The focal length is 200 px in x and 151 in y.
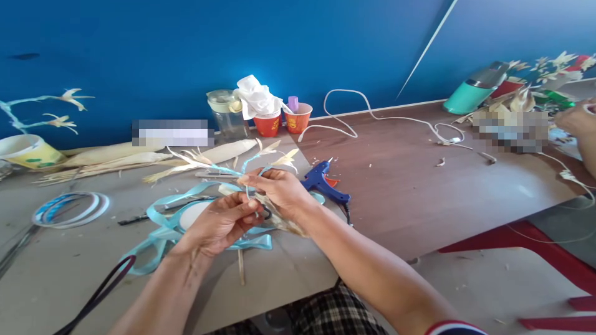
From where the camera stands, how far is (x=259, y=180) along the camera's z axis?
0.887 feet

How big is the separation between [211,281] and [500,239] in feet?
3.002

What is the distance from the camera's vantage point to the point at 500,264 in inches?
38.08

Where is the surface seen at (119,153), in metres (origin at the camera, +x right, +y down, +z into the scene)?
(-0.391, -0.042, 0.431)

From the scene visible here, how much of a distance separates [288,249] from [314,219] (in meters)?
0.106

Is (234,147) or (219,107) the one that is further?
(234,147)

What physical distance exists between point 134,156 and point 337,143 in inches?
18.70

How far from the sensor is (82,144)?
41.3 centimetres

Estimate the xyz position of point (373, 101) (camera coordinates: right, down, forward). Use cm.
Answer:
(23.6, -27.6, 61.2)

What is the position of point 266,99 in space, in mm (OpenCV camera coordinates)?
(-69, -201, 433)

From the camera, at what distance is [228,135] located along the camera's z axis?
19.32 inches

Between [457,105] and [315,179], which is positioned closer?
[315,179]

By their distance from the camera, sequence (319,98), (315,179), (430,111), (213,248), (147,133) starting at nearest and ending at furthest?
(213,248)
(315,179)
(147,133)
(319,98)
(430,111)

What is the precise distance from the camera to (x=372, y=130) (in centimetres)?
56.5

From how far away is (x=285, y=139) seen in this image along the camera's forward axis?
527 millimetres

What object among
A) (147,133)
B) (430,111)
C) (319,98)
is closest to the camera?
(147,133)

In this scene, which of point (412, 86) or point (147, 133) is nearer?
point (147, 133)

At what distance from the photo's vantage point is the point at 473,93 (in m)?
0.585

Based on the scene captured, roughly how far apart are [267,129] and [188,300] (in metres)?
0.431

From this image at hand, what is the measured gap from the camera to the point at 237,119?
45.7 cm

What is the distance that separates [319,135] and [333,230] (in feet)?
1.155

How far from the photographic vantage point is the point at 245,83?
391 mm

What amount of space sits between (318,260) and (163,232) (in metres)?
0.243
